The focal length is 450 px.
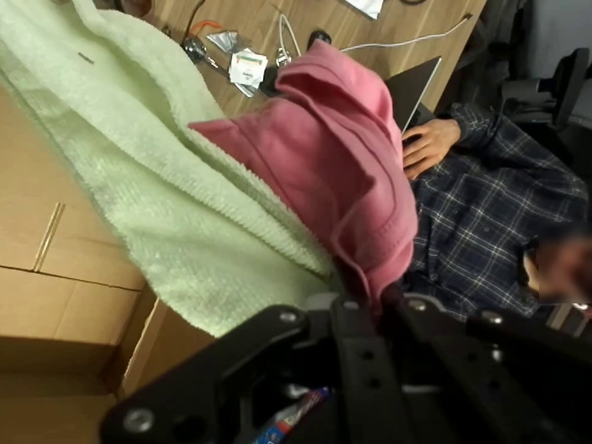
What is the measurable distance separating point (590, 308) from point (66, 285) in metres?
1.090

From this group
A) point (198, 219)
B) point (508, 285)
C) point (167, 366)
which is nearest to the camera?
point (198, 219)

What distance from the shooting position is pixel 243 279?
0.154m

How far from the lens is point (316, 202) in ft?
0.525

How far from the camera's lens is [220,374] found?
0.097 metres

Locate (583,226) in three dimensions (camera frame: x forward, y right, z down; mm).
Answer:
(1116, 686, 10)

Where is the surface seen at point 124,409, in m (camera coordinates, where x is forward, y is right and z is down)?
(0.086, -0.033, 0.036)

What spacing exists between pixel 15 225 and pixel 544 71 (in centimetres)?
182.1

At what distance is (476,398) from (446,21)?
3.522 ft

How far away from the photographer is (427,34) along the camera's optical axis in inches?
38.84

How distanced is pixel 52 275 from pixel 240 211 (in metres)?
0.621

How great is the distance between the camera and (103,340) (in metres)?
0.748

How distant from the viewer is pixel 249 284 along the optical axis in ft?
0.505

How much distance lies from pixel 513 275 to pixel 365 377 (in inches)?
47.18

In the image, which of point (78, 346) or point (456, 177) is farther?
point (456, 177)

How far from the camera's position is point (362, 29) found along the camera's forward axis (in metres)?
0.877

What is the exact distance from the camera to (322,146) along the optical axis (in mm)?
161

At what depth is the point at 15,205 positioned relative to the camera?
0.604m

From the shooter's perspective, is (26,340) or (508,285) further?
(508,285)

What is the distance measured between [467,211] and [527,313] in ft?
0.996

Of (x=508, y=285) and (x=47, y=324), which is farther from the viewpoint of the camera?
(x=508, y=285)

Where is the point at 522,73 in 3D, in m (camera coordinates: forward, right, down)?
(1.818, 0.883, -0.582)

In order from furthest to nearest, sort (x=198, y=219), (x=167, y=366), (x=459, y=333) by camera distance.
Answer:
(x=167, y=366) → (x=198, y=219) → (x=459, y=333)
